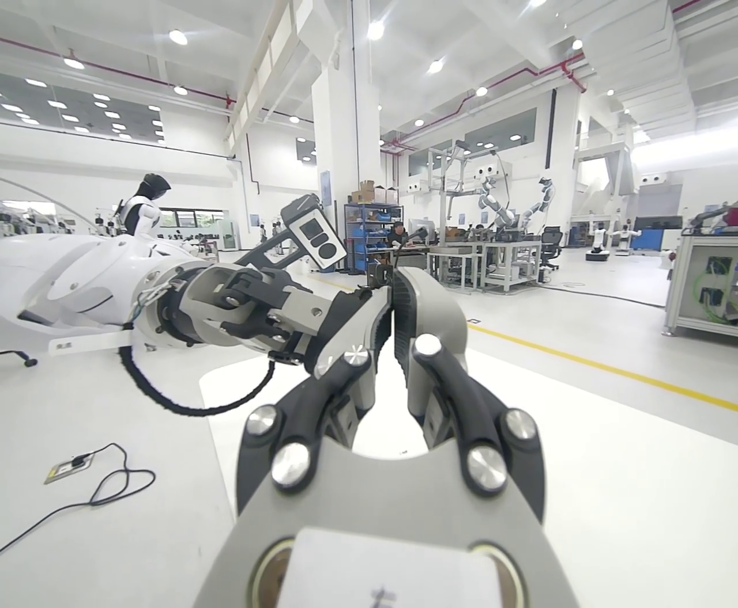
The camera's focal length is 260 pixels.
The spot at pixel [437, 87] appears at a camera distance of 6.2 m.
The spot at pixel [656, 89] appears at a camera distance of 4.9 m.
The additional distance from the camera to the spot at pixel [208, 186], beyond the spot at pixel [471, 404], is 6.7 m.
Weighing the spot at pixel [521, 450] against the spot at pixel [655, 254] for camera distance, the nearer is the spot at pixel [521, 450].
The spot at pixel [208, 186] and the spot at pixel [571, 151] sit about 9.1 m from each other.
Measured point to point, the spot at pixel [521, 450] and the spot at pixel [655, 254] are 8.4 m apart.
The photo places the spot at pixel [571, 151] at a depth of 6.1 m.
